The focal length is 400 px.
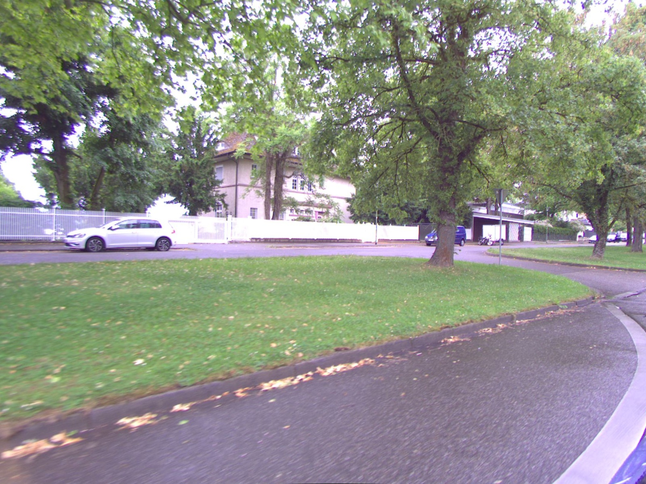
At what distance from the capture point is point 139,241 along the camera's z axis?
17228 millimetres

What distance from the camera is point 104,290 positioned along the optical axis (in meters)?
7.08

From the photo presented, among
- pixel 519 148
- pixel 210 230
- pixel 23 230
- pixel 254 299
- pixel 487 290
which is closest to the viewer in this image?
pixel 254 299

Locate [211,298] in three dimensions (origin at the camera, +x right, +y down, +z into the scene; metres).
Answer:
(-1.90, 0.92, 6.90)

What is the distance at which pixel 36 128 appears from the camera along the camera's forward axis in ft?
61.5

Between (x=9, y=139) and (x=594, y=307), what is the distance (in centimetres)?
2613

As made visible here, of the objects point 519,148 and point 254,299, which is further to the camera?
point 519,148

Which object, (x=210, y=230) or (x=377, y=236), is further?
(x=377, y=236)

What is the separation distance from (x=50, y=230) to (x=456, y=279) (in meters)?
18.7

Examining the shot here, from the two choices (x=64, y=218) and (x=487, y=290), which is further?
(x=64, y=218)

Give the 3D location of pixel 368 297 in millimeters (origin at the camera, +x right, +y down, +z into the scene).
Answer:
(896, 1050, 7894)

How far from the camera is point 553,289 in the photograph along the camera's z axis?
32.6 feet

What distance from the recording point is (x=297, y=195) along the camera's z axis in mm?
38303

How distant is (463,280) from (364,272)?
267 cm

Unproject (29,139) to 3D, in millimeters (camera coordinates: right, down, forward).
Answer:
(-15702, -5300, 21966)

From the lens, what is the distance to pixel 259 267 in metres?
10.6

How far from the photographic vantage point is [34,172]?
3131cm

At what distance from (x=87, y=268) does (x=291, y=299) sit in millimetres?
5228

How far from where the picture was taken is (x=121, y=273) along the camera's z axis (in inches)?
351

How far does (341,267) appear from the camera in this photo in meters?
11.5

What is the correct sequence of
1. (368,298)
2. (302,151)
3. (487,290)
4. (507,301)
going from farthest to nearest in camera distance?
(302,151) → (487,290) → (507,301) → (368,298)

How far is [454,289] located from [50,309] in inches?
303

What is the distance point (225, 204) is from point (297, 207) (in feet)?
25.9
